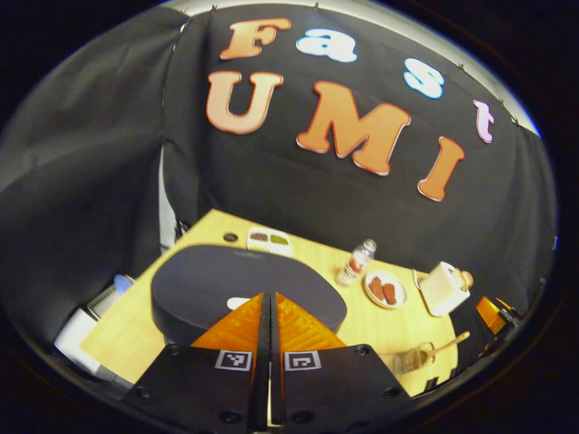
**Question:** Depth reading at the point at column 207, row 136? Measure in centimetres.
**Answer:** 74.8

**Question:** Which has the larger depth value, the point at column 160, row 141 or the point at column 274, row 110?
**Answer:** point at column 160, row 141

**Question:** From the point at column 120, row 231, how far is the point at column 160, row 141? Measure in centimetres.
**Answer:** 57.4

**Question:** Not the pixel distance, the real one: how far is the point at column 325, row 140 from the point at column 275, row 81? Measure in centimetres.
**Answer:** 32.6

**Question:** Between the point at column 275, row 81 and the point at column 160, row 150, which is at greater depth?
**Answer:** point at column 160, row 150

